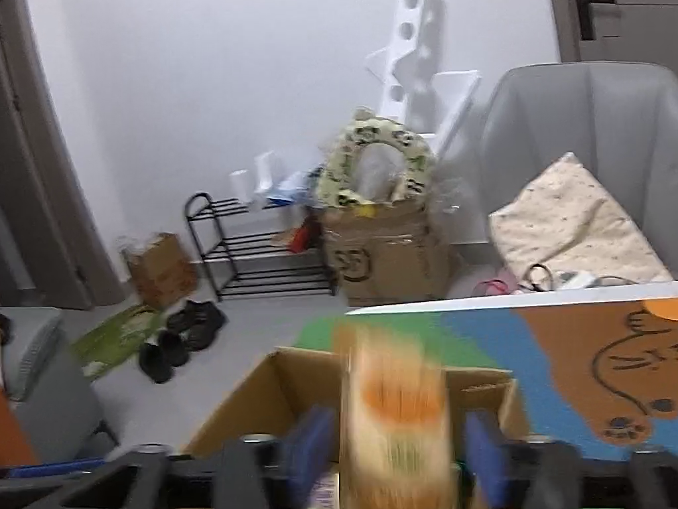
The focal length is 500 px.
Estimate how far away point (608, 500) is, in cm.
8.5
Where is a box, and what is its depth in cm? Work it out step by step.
Pixel: (387, 253)
Edges: (327, 260), (447, 246)
Apparent size = √((447 − 327)² + (260 − 246)²) = 121 px
Actual size ≈ 45.5 cm
Distance from the camera = focal length × actual size / apparent size = 500 × 45.5 / 121 = 188.0 cm
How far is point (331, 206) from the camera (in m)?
1.75
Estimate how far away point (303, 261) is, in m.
2.18
